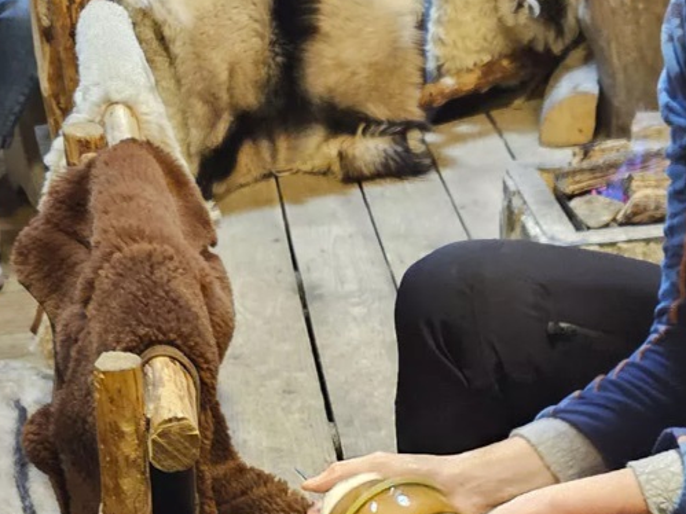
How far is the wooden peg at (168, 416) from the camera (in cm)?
125.8
